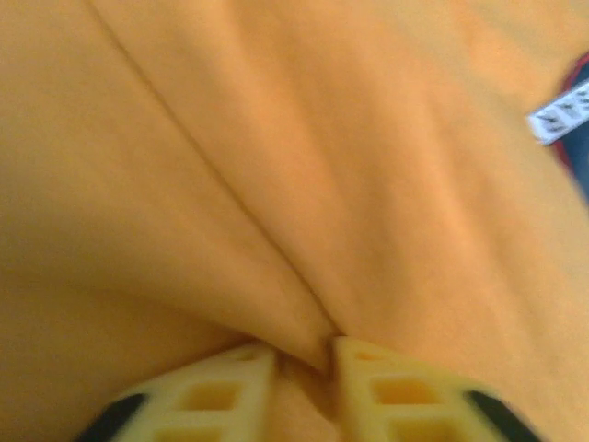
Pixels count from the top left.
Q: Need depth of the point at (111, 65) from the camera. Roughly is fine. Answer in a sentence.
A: Relative to the camera, the point at (111, 65) sits at a depth of 0.07 m.
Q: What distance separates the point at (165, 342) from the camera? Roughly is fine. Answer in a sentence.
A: From the lens, the point at (165, 342) is about 0.08 m away.
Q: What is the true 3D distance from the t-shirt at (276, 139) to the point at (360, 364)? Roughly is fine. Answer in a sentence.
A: Measured in 3D, the distance from the t-shirt at (276, 139) to the point at (360, 364) is 0.06 m.
